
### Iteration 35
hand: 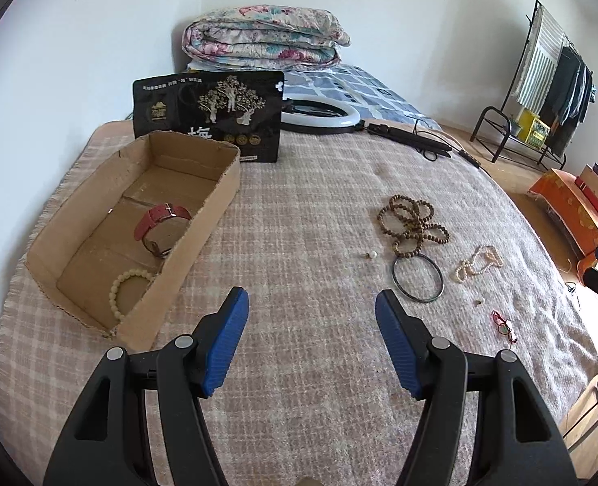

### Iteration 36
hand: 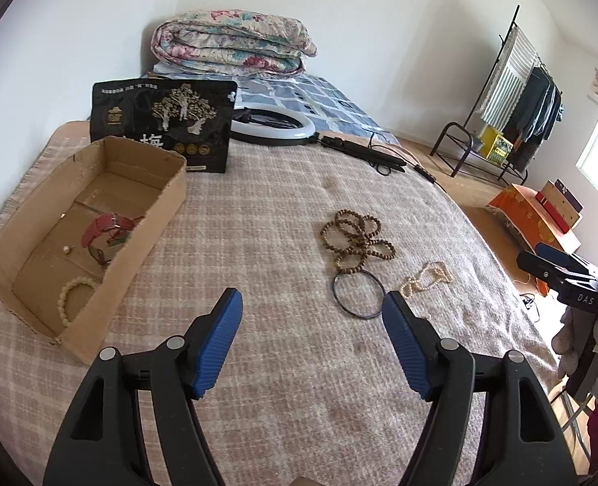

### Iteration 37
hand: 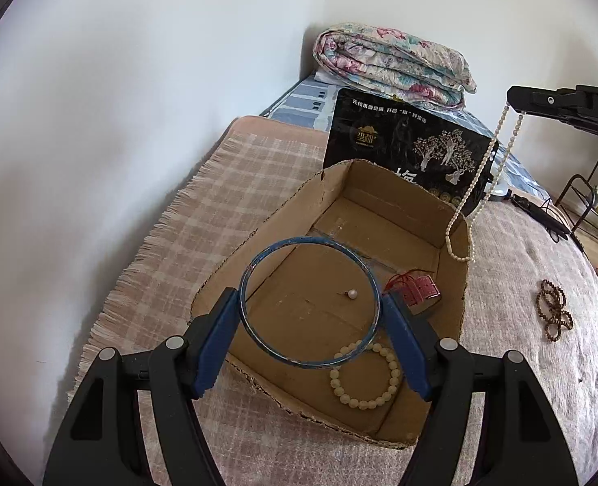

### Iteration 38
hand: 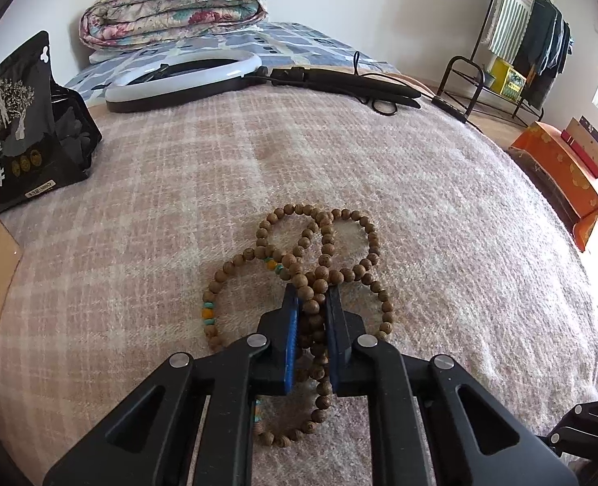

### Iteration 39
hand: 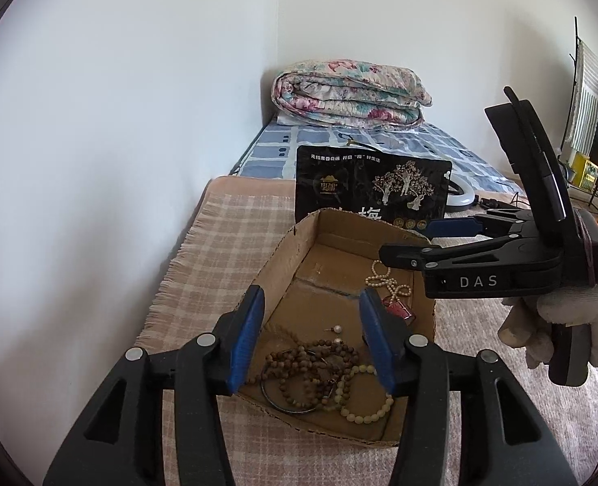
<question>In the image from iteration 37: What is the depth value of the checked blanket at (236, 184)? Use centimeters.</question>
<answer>33.7</answer>
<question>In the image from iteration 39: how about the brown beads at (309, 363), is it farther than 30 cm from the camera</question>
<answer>no</answer>
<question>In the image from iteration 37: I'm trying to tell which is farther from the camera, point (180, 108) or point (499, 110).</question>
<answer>point (499, 110)</answer>
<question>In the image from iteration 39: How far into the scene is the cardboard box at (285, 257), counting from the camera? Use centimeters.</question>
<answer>29.7</answer>
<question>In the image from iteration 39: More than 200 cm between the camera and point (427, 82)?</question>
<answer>no</answer>
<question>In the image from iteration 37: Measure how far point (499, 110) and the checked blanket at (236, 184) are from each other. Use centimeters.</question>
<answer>183.7</answer>
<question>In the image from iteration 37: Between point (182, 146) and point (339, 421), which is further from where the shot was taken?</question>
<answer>point (182, 146)</answer>
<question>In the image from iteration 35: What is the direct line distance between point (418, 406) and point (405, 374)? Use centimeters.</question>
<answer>16.5</answer>
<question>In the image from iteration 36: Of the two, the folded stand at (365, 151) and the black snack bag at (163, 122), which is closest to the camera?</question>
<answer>black snack bag</answer>
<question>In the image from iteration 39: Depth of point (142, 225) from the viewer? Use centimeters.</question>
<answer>28.9</answer>
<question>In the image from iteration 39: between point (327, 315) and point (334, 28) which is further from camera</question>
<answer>point (334, 28)</answer>
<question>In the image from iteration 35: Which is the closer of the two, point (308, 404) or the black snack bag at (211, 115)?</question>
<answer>point (308, 404)</answer>
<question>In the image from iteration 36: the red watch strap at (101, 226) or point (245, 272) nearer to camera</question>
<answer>red watch strap at (101, 226)</answer>
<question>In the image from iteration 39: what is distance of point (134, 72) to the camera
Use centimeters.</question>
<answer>20.3</answer>
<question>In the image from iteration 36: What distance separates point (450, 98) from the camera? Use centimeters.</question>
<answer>166.9</answer>
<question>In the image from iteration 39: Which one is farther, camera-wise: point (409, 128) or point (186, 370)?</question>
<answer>point (409, 128)</answer>
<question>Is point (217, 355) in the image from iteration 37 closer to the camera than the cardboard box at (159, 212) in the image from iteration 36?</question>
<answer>yes</answer>
